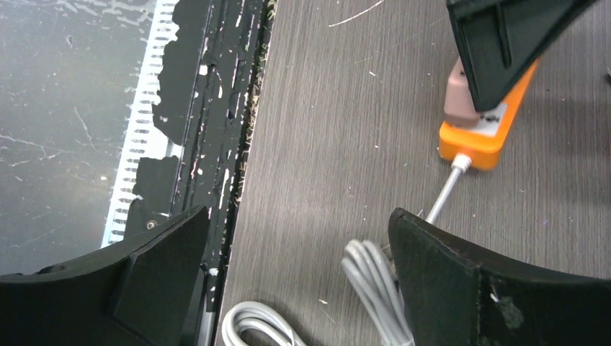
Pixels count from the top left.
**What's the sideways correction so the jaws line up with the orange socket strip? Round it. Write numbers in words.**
Fourteen centimetres to the right

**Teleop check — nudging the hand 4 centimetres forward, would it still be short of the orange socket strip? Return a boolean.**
True

